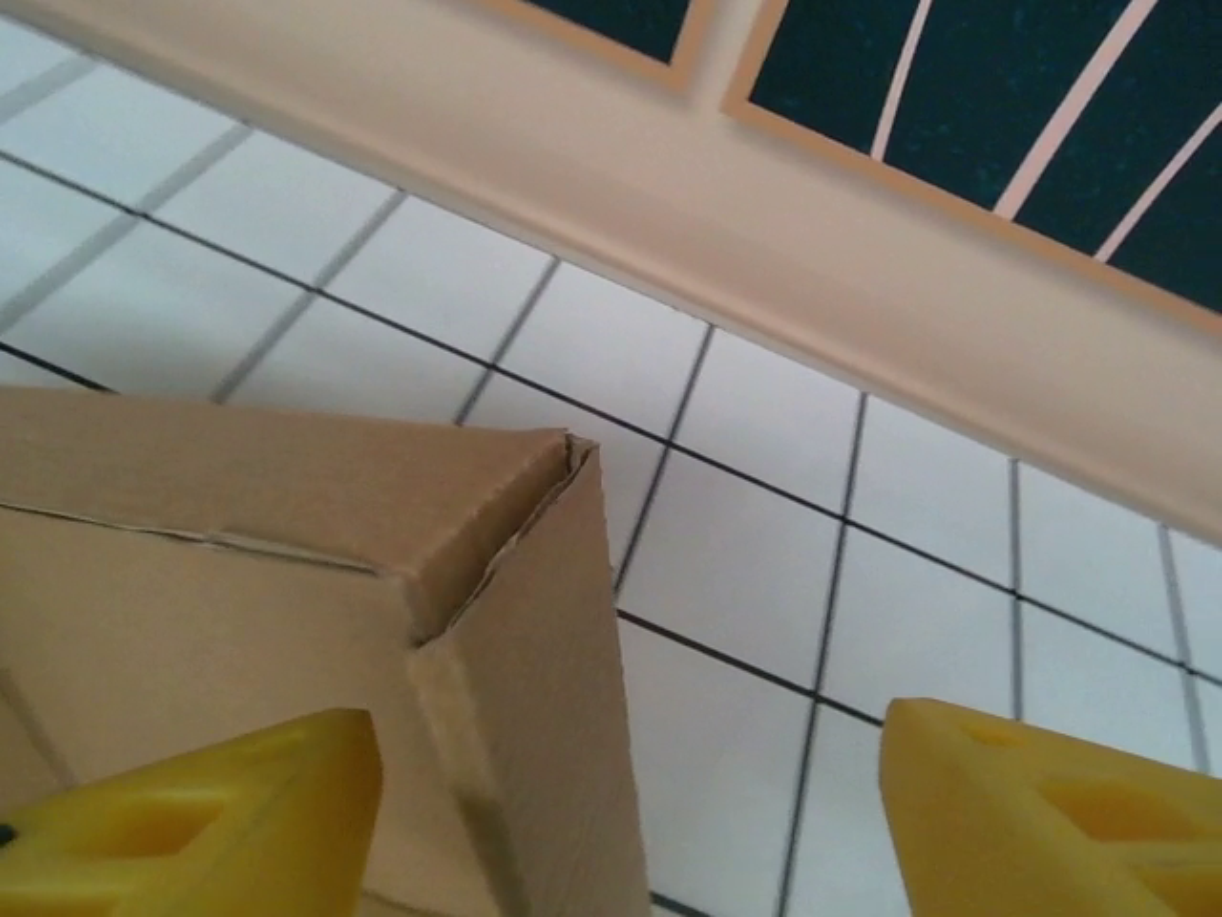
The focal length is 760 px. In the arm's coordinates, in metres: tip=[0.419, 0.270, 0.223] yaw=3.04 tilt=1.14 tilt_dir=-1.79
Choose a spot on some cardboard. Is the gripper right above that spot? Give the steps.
Cardboard: at (222, 572)
Where the gripper would land: (600, 778)
Gap right in the picture ≈ -0.052 m
Gap up in the picture ≈ 0.017 m
Picture right, in the arm's axes = (cos(yaw), sin(yaw)) = (cos(3.04), sin(3.04)) = (-0.995, 0.101)
Picture up, in the arm's axes = (-sin(yaw), cos(yaw)) = (-0.101, -0.995)
Move = gap right * picture right + gap up * picture up = -0.052 * (-0.995, 0.101) + 0.017 * (-0.101, -0.995) = (0.050, -0.022) m
Target = tip + move = (0.419, 0.270) + (0.050, -0.022) = (0.469, 0.248) m
Distance to move = sqrt(0.050^2 + (-0.022)^2) = 0.055 m
Lined up (within 0.02 m)? 0.055 >= 0.02, so no
